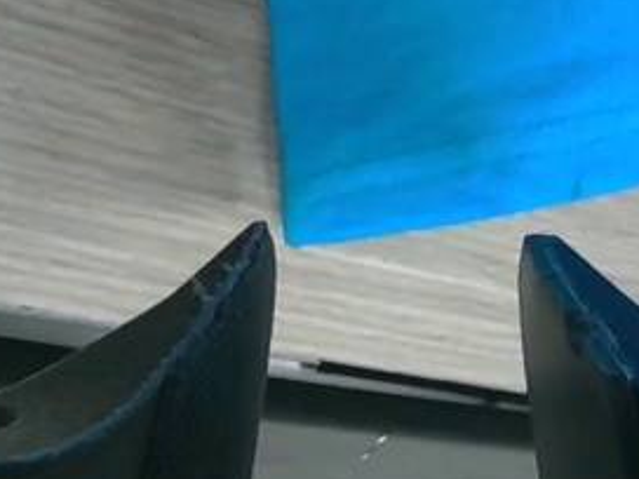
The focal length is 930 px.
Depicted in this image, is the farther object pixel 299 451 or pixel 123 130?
pixel 299 451

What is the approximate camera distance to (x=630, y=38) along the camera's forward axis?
149 mm

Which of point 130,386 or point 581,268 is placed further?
point 581,268

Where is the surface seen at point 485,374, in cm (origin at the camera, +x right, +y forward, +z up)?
(3.8, 21.3, -3.1)

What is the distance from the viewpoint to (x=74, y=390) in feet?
0.290

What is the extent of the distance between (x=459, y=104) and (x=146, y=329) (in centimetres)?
7.0

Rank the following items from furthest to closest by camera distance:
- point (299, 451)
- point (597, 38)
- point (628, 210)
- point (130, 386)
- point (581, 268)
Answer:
point (299, 451) > point (628, 210) > point (597, 38) > point (581, 268) > point (130, 386)

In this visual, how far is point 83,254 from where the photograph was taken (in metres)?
0.162

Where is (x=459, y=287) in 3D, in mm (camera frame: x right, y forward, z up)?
(29, 189, -10)

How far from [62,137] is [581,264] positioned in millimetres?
79

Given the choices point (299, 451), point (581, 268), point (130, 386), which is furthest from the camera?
point (299, 451)

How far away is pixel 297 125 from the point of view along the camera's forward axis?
5.85 inches

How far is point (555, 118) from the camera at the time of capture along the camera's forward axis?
0.158m

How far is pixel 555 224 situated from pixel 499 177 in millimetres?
22

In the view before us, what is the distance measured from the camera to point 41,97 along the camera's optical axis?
13.8 cm

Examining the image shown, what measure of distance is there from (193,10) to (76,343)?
0.074 m

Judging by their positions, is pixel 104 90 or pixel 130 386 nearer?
pixel 130 386

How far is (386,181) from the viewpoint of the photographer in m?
0.161

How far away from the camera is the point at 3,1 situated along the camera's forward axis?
4.96 inches

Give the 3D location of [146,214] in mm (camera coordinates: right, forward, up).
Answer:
(-28, 158, 4)

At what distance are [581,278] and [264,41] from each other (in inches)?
2.28

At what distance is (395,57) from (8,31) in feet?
0.184

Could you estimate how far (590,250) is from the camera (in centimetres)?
18.9
